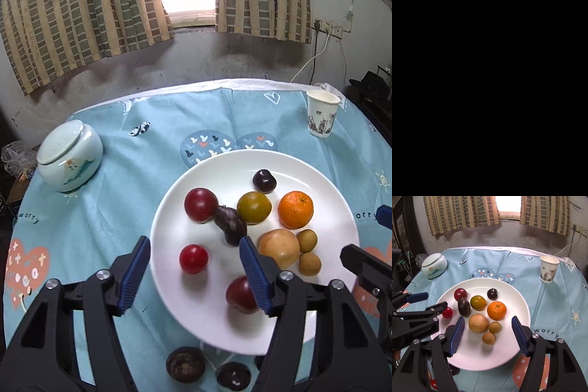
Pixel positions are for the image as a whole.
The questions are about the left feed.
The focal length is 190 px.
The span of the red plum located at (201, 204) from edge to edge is 3.7 cm.
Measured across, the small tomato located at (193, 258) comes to 3.0 cm.
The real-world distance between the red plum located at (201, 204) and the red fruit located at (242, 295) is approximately 10.7 cm.
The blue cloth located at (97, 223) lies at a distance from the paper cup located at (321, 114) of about 41.9 cm.
